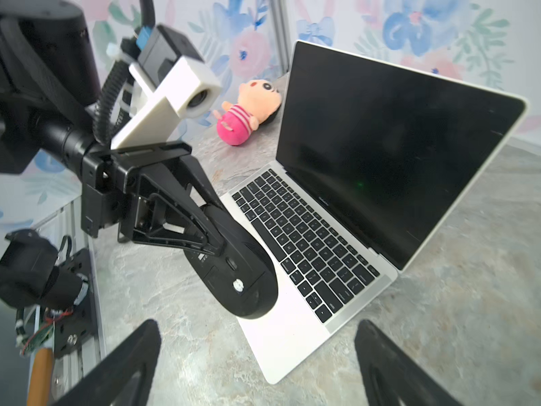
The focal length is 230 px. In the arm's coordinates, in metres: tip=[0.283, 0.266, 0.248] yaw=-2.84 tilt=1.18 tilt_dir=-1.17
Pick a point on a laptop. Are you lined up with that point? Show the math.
Laptop: pixel (287, 327)
Where the gripper would land, going straight down: (309, 384)
Offset right in the image ≈ -0.022 m
Offset up in the image ≈ 0.058 m
Image right, in the arm's axes = (cos(yaw), sin(yaw)) = (cos(-2.84), sin(-2.84)) = (-0.955, -0.297)
Image up, in the arm's axes = (-sin(yaw), cos(yaw)) = (0.297, -0.955)
Move = offset right × image right + offset up × image up = -0.022 × (-0.955, -0.297) + 0.058 × (0.297, -0.955) = (0.038, -0.049) m
Goal = tip + move = (0.283, 0.266) + (0.038, -0.049) = (0.321, 0.217) m
Length of the move = √(0.038² + (-0.049)²) = 0.062 m
Lined up (within 0.02 m)? 0.062 ≥ 0.02, so no
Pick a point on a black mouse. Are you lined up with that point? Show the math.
Black mouse: pixel (233, 278)
Where the gripper would land, going straight down: (309, 384)
Offset right in the image ≈ -0.036 m
Offset up in the image ≈ 0.051 m
Image right, in the arm's axes = (cos(yaw), sin(yaw)) = (cos(-2.84), sin(-2.84)) = (-0.955, -0.297)
Image up, in the arm's axes = (-sin(yaw), cos(yaw)) = (0.297, -0.955)
Move = offset right × image right + offset up × image up = -0.036 × (-0.955, -0.297) + 0.051 × (0.297, -0.955) = (0.050, -0.038) m
Goal = tip + move = (0.283, 0.266) + (0.050, -0.038) = (0.333, 0.228) m
Length of the move = √(0.050² + (-0.038)²) = 0.063 m
Lined up (within 0.02 m)? 0.063 ≥ 0.02, so no
